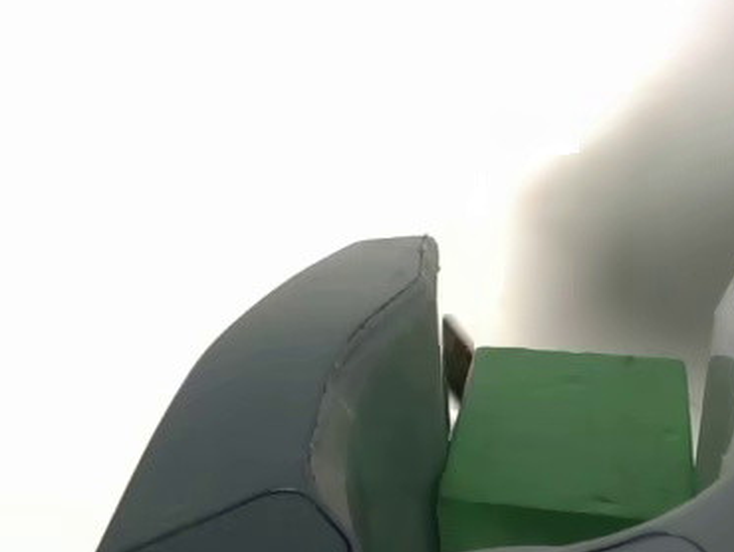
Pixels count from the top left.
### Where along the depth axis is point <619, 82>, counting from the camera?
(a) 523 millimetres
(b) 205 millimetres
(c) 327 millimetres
(b)

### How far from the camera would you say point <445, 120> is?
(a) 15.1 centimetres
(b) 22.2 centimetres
(b)

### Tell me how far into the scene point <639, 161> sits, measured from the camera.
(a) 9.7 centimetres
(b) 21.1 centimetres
(b)

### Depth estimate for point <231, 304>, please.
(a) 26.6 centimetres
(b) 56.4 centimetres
(a)

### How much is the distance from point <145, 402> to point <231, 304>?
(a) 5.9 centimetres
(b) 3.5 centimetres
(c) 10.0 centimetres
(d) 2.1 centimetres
(a)

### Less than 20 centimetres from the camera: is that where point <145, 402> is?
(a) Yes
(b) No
(b)

